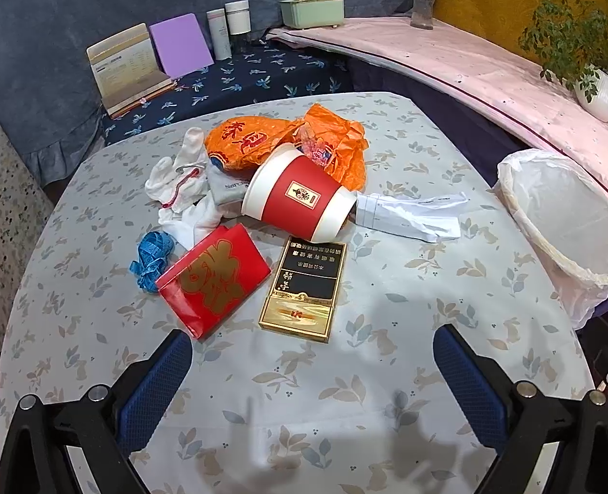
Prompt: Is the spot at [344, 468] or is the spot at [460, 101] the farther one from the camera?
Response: The spot at [460, 101] is further away.

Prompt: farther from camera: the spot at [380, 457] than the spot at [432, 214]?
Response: no

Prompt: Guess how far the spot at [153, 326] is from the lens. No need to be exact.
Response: Looks like 25 cm.

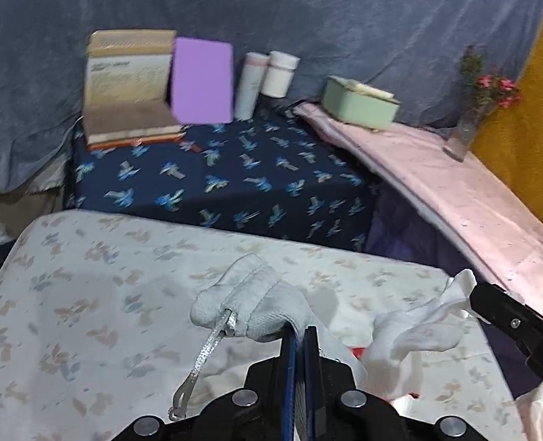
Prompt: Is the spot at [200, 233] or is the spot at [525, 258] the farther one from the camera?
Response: The spot at [525, 258] is further away.

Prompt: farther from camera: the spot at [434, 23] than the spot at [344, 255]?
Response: yes

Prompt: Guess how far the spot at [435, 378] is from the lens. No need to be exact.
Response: Looks like 31 cm.

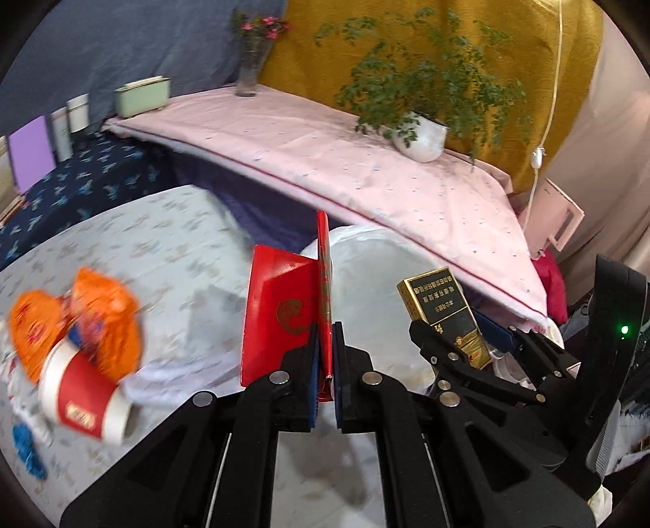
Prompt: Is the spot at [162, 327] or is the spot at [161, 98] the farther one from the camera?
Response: The spot at [161, 98] is further away.

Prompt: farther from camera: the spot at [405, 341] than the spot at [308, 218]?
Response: no

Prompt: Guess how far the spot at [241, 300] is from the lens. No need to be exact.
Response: Looks like 27 cm.

